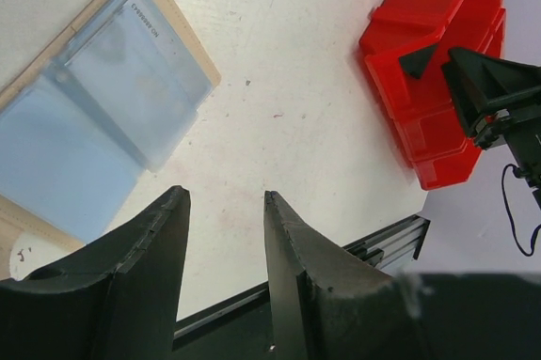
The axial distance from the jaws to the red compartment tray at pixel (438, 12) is 26.7 cm.
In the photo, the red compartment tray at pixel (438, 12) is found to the right of the gripper.
